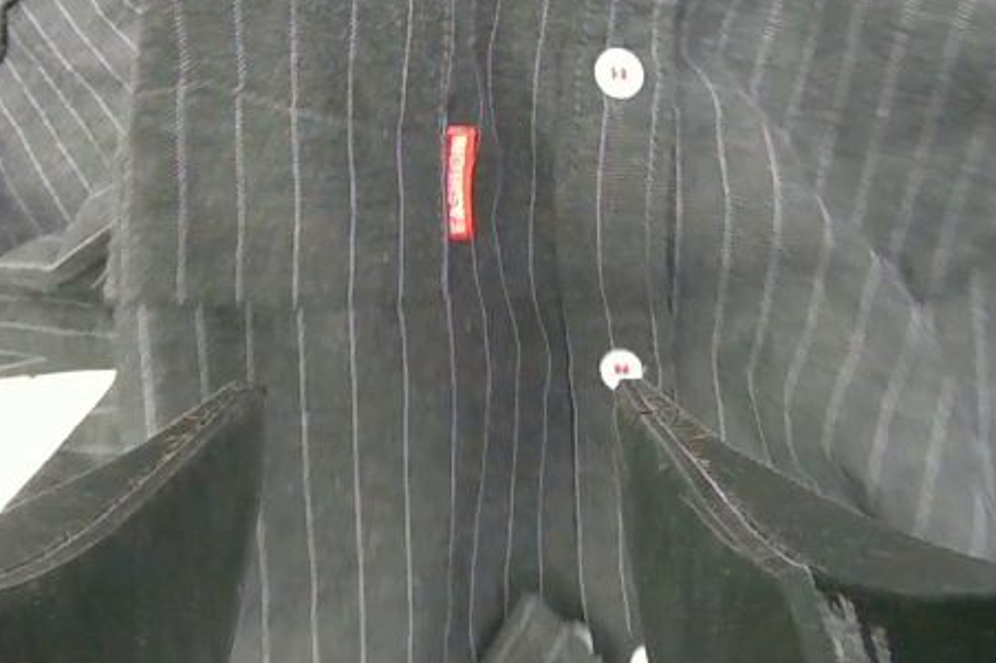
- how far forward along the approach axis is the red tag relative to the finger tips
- 66 mm.
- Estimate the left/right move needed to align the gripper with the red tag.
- Right: 4 mm.
